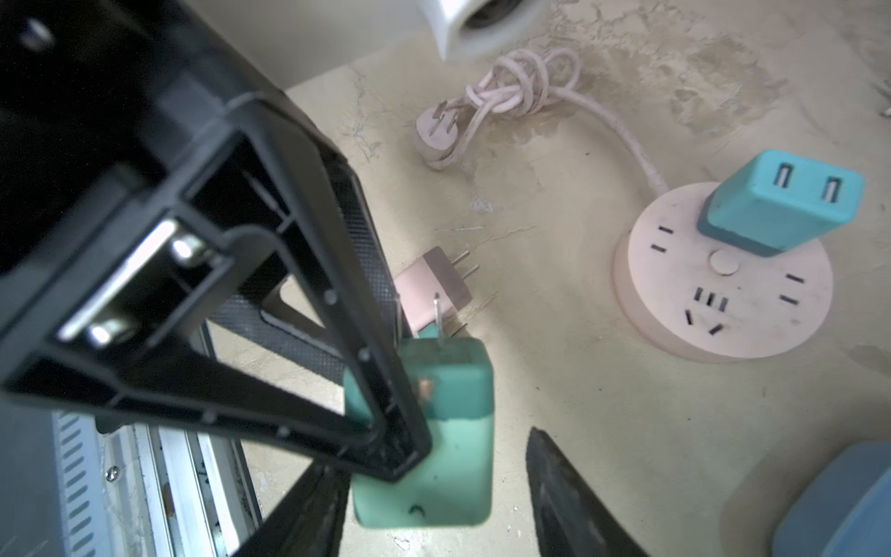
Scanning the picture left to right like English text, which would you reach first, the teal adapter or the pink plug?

the pink plug

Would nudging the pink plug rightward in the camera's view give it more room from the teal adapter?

no

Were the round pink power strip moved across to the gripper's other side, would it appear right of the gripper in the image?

no

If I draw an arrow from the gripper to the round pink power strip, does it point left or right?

right

